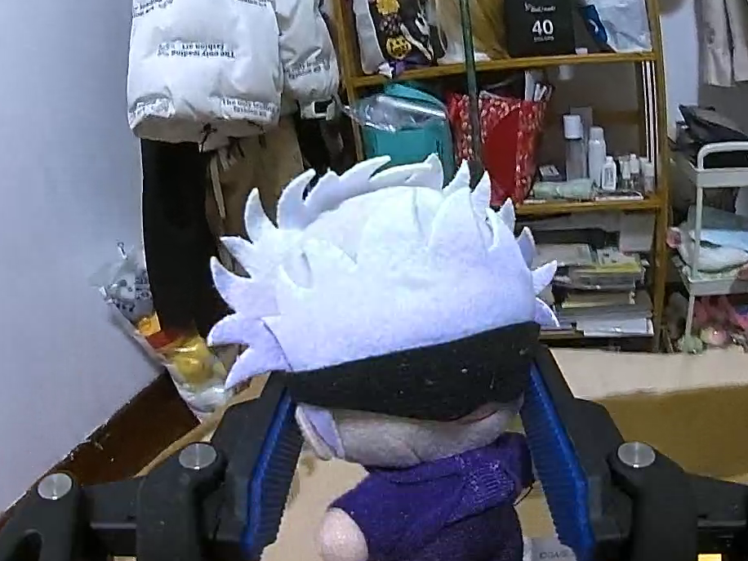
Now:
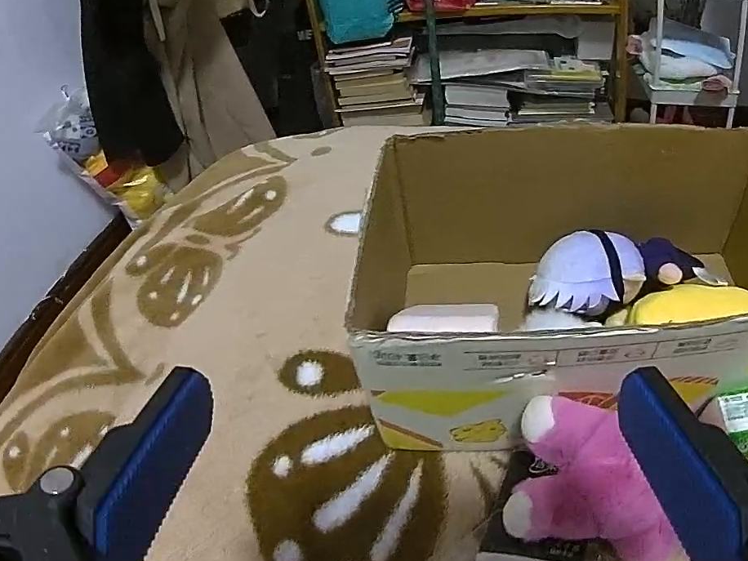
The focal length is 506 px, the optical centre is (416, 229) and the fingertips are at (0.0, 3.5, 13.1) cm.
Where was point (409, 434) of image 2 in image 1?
out of view
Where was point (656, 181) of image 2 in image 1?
[696, 431]
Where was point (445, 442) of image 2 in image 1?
out of view
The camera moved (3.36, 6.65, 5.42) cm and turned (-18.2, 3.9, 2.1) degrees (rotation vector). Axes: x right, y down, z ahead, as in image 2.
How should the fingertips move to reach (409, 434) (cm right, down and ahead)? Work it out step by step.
In image 1: out of view, so can't triangulate
Depth: about 24.3 cm
Right of the camera: about -0.3 cm
Down from the camera: about 10.5 cm
Offset = (right, down, depth) - fingertips = (-0.3, 10.5, 24.3) - (0.0, 3.5, 13.1) = (-0.3, 7.0, 11.2) cm
Between the fingers? no
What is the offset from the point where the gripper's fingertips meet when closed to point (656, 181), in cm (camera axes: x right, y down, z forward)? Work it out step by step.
In image 1: (696, 431)
Lens distortion: too large to triangulate
Depth: about 29.6 cm
Right of the camera: about 15.3 cm
Down from the camera: about -3.0 cm
Offset = (right, down, depth) - fingertips = (15.3, -3.0, 29.6) - (0.0, 3.5, 13.1) = (15.3, -6.5, 16.5) cm
Between the fingers? no
